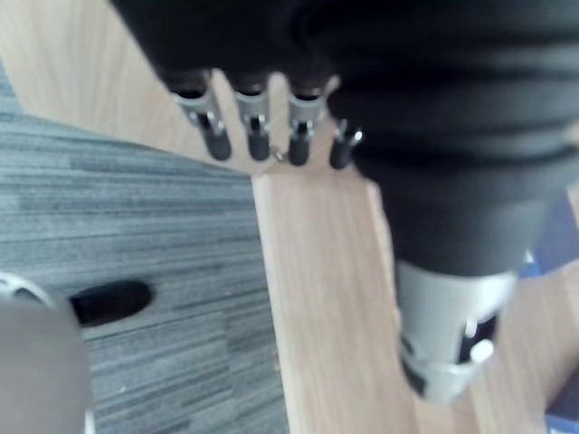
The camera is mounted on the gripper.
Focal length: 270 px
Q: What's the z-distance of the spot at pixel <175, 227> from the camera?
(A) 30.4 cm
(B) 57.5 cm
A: (B) 57.5 cm
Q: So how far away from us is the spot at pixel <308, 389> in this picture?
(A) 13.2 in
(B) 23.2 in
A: (B) 23.2 in
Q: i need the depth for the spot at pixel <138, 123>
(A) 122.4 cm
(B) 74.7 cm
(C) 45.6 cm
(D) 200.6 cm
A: (C) 45.6 cm
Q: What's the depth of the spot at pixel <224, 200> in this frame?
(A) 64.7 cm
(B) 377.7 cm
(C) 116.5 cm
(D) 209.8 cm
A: (A) 64.7 cm
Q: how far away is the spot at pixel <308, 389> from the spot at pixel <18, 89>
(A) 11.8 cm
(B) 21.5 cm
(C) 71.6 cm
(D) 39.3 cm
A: (C) 71.6 cm
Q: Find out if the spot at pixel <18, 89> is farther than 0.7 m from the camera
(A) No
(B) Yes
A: (A) No
